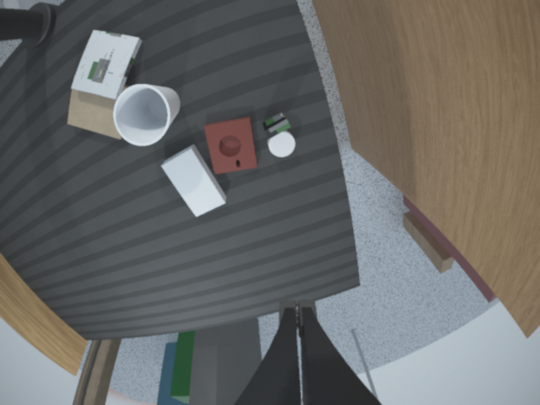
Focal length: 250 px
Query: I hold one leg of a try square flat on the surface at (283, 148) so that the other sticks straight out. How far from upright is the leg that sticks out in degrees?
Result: 0
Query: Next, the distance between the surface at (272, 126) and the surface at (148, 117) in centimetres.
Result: 19.8
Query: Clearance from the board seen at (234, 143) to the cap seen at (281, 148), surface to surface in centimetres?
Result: 2.4
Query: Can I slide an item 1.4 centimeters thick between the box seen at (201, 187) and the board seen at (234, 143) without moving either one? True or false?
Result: false
